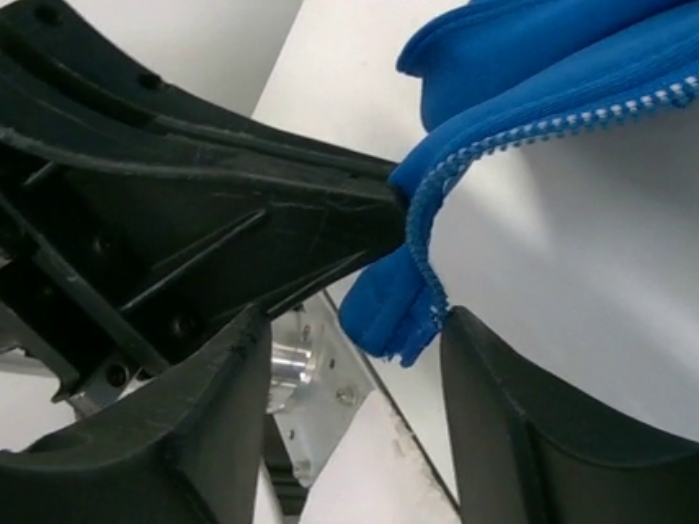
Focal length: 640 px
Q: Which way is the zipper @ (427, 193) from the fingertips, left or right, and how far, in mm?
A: 16 mm right, approximately.
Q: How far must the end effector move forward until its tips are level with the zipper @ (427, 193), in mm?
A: Something like 20 mm.
